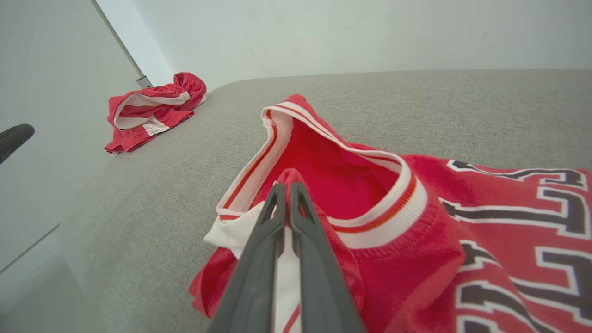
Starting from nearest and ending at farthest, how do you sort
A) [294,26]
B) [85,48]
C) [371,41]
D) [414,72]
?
[414,72], [371,41], [294,26], [85,48]

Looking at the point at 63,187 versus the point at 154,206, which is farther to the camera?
the point at 63,187

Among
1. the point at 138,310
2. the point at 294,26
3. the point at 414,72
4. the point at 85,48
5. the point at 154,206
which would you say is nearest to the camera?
the point at 138,310

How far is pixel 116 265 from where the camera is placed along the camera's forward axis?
227 millimetres

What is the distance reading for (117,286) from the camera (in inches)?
8.20

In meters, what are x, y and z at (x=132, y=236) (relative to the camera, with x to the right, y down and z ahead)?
(-0.181, 0.059, 0.245)

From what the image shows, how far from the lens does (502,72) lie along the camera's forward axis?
248mm

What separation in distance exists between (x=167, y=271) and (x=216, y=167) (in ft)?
0.402

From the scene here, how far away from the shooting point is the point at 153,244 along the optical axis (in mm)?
223

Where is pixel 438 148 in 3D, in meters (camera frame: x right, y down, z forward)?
(0.116, -0.028, 0.183)

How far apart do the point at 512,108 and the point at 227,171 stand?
0.924 ft

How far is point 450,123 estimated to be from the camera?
201mm

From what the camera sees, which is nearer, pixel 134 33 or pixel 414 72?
pixel 414 72

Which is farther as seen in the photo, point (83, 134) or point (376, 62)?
point (83, 134)

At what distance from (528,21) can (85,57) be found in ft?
4.027

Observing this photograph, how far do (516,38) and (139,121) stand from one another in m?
0.668

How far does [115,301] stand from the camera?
0.645ft

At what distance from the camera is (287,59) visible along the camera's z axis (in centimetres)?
63.1

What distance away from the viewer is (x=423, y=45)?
43.5cm

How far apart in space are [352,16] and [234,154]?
42.3 cm

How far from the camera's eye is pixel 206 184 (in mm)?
252

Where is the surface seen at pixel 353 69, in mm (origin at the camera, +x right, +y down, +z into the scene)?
(136, -275, 543)

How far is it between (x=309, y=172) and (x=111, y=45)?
1083 millimetres
